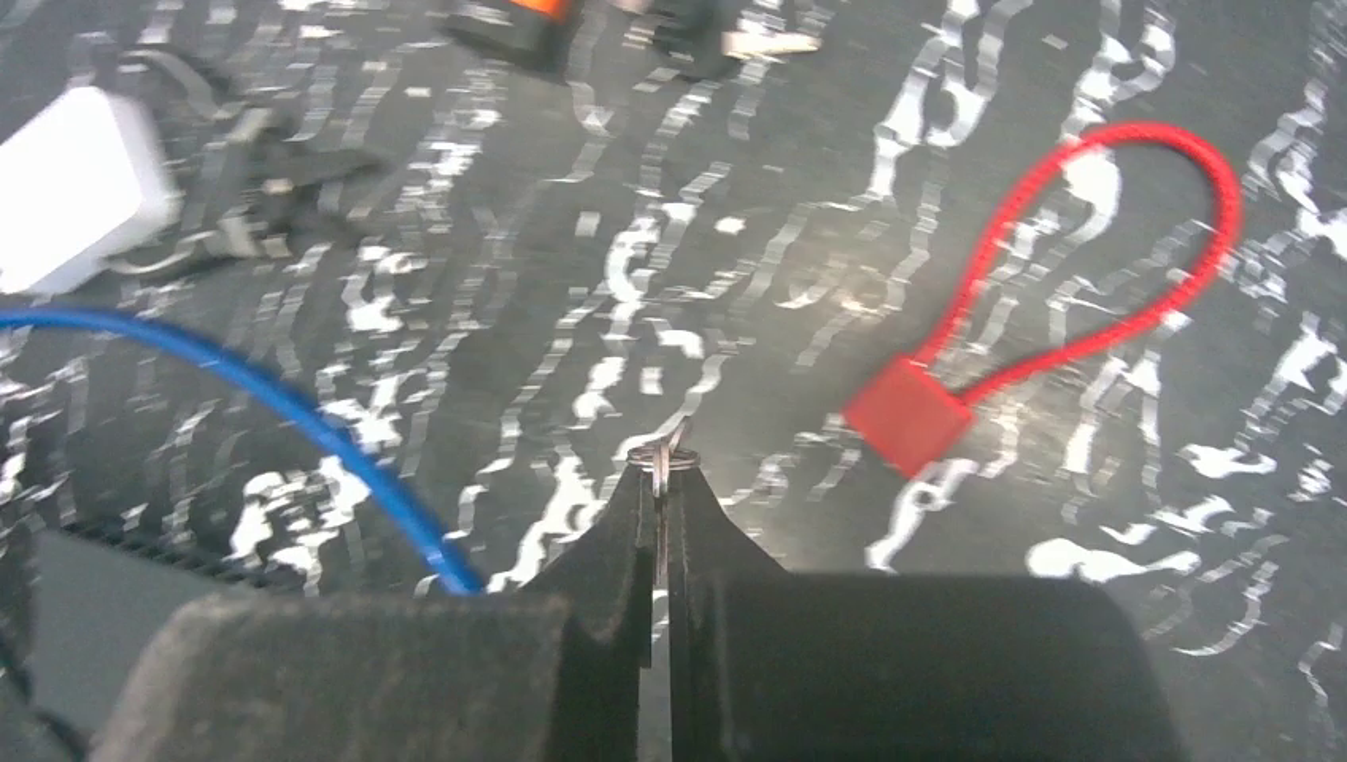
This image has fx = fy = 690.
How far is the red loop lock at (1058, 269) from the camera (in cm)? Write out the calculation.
True size ≈ 14.1 cm
Endpoints: (845, 418), (1220, 157)
Size in pixels = √((1220 - 845)² + (418 - 157)²) = 457 px
Depth = focal length × true size / size in pixels = 690 × 14.1 / 457 = 21.3 cm
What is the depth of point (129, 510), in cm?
37.7
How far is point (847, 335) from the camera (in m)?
0.253
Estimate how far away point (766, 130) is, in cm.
25.7
